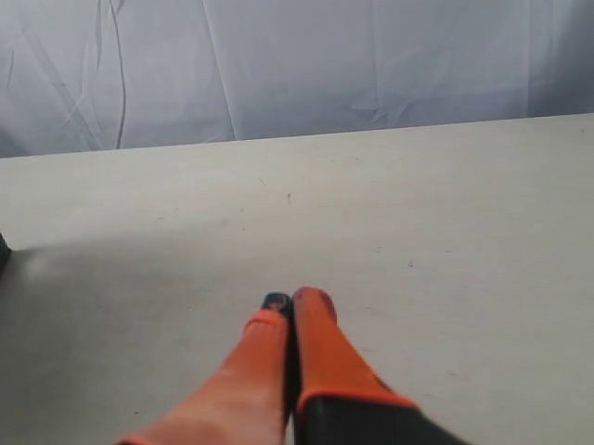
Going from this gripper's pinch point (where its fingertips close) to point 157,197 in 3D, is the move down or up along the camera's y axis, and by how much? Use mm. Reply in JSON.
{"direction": "up", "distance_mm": 39}

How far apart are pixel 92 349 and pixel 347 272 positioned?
222mm

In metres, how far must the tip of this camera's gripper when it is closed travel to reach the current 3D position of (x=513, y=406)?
0.24

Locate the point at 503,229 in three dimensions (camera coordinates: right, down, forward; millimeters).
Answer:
(200, 25, 443)

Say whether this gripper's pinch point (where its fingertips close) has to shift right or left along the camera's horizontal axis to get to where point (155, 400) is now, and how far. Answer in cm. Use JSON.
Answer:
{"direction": "left", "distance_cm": 9.8}

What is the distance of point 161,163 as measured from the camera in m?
0.66

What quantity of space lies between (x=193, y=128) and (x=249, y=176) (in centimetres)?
25.9

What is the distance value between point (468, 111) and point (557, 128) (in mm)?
143

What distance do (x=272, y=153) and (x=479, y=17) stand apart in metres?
0.35

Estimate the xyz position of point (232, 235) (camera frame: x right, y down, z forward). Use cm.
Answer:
(-6.7, 3.4, 48.8)

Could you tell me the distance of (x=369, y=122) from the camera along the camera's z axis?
75.8cm

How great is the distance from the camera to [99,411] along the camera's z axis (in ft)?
1.06

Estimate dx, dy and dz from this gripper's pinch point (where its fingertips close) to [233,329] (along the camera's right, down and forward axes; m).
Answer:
(-0.050, 0.071, 0.252)

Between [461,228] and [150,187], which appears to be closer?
[461,228]

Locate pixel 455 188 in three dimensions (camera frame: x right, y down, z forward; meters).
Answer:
(0.179, -0.017, 0.516)

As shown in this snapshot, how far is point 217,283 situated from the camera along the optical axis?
1.389ft

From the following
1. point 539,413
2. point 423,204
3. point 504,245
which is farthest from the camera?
point 423,204

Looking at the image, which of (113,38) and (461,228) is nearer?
(461,228)

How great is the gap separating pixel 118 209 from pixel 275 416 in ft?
1.78

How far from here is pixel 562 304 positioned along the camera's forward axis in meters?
0.36

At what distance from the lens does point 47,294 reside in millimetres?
439

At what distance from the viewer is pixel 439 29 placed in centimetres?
66.5

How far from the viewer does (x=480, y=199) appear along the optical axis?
49.1 centimetres

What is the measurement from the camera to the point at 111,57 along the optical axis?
756 mm

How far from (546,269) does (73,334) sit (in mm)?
403

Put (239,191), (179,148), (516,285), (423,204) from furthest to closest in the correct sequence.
(179,148), (239,191), (423,204), (516,285)

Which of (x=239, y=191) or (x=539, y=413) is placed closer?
(x=539, y=413)
